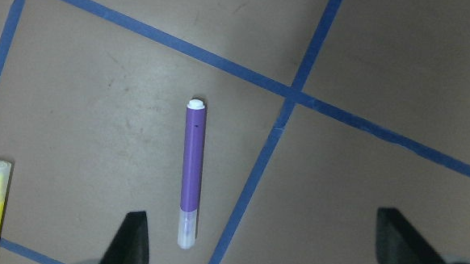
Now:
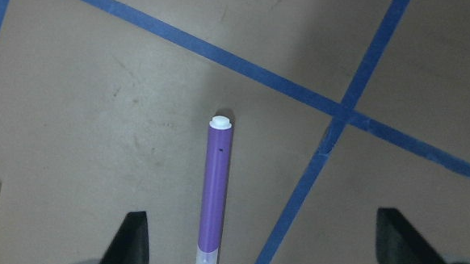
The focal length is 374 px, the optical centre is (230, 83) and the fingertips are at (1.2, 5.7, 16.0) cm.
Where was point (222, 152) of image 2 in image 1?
[198, 128]
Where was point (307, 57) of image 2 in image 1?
[263, 51]
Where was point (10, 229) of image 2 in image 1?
[22, 202]
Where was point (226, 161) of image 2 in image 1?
[201, 135]
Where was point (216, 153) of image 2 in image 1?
[193, 129]
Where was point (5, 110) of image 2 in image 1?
[18, 100]
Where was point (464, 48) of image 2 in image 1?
[384, 41]
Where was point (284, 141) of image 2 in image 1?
[248, 119]
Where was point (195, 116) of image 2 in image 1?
[176, 101]
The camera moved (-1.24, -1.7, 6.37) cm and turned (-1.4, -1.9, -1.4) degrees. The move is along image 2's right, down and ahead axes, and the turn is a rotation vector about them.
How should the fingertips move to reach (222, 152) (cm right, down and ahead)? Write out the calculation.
Same point in image 1: (198, 128)
Lens distortion: small
Without the rotation = (198, 128) rotated by (1.4, 1.9, 1.4) degrees = (210, 118)
Parallax in y = 118 − 152 = -34 px
Pixels from centre = 118 − 83 = 35 px
Depth = (focal length × move down − pixels from centre × move ahead) ÷ parallax = (374 × (-1.7) − 35 × 6.37) ÷ (-34) = (-635.8 − 222.95) ÷ (-34) = -858.75 ÷ (-34) = 25.3 cm
Right of the camera = (x − centre x) × depth ÷ focal length = (222 − 230) × 25.3 ÷ 374 = -0.5 cm
Down from the camera = (y − centre y) × depth ÷ focal length = (152 − 83) × 25.3 ÷ 374 = 4.7 cm
Offset = (right, down, depth) − fingertips = (-0.5, 4.7, 25.3) − (1.2, 5.7, 16.0) = (-1.7, -1.0, 9.3) cm
Between the fingers? no
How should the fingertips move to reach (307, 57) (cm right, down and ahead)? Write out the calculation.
Same point in image 1: (263, 51)
Lens distortion: small
Without the rotation = (263, 51) rotated by (1.4, 1.9, 1.4) degrees = (277, 43)
Parallax in x = 277 − 307 = -30 px
Pixels from centre = 277 − 230 = 47 px
Depth = (focal length × move right − pixels from centre × move ahead) ÷ parallax = (374 × (-1.24) − 47 × 6.37) ÷ (-30) = (-463.76 − 299.39) ÷ (-30) = -763.15 ÷ (-30) = 25.4 cm
Right of the camera = (x − centre x) × depth ÷ focal length = (307 − 230) × 25.4 ÷ 374 = 5.2 cm
Down from the camera = (y − centre y) × depth ÷ focal length = (57 − 83) × 25.4 ÷ 374 = -1.8 cm
Offset = (right, down, depth) − fingertips = (5.2, -1.8, 25.4) − (1.2, 5.7, 16.0) = (4.0, -7.5, 9.4) cm
Between the fingers? no
